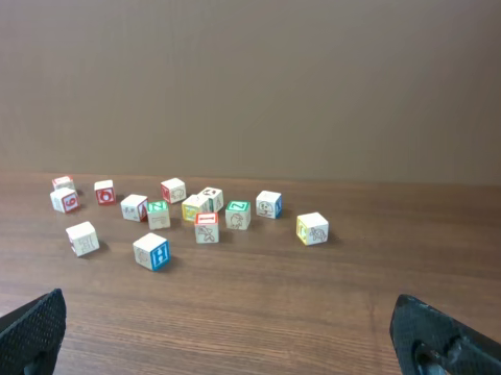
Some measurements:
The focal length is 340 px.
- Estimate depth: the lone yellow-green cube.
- 43.2 cm
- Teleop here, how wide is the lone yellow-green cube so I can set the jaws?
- 4.1 cm
